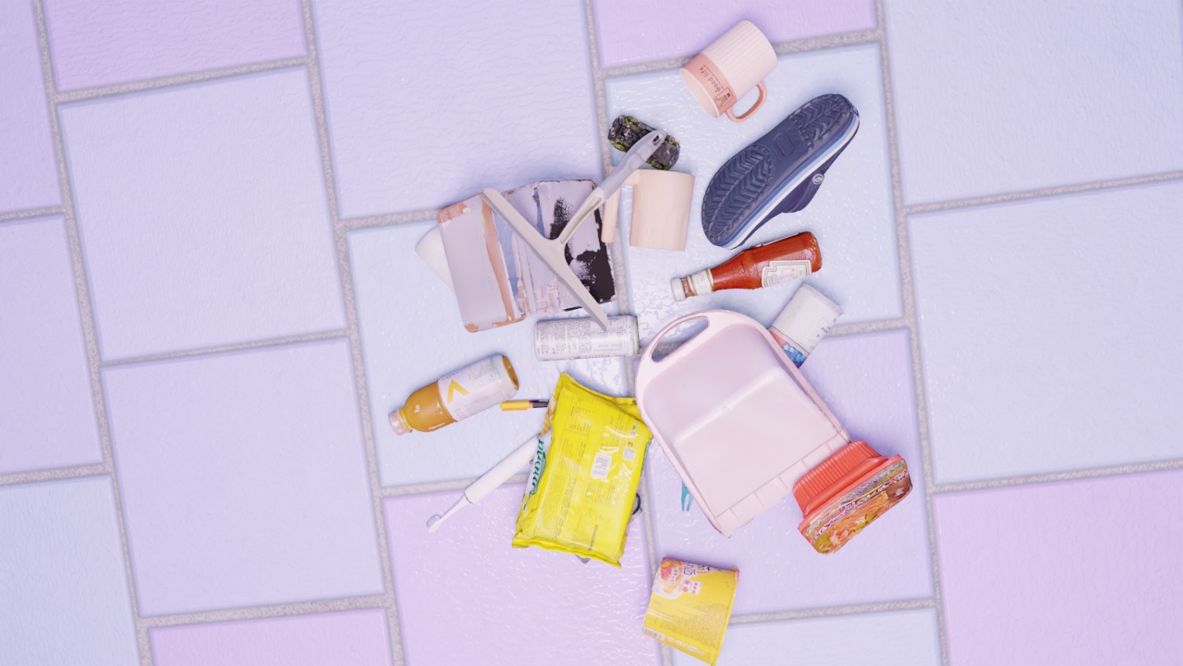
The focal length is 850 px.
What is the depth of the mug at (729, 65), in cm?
115.0
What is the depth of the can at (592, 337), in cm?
119.5
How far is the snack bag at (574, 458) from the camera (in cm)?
116.5
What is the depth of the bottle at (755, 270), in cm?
117.5
